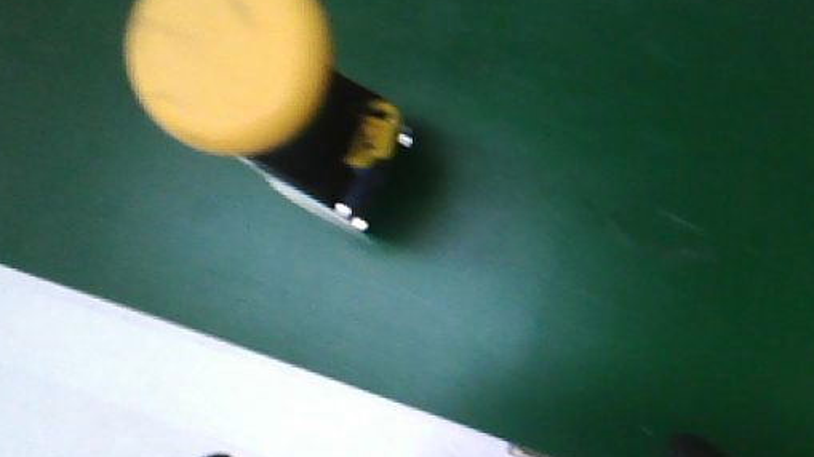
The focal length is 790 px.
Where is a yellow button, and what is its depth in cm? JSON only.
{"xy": [229, 50], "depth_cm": 12.5}
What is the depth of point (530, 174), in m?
0.213
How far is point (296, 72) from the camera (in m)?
0.124
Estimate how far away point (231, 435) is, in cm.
28.6
